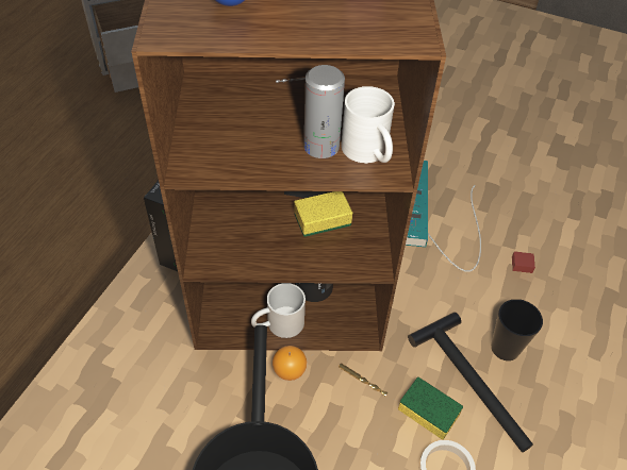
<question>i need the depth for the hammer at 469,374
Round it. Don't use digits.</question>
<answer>four feet</answer>
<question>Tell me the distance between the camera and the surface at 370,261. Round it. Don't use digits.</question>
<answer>four feet</answer>
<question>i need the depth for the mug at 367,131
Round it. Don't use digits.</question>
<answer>three feet</answer>
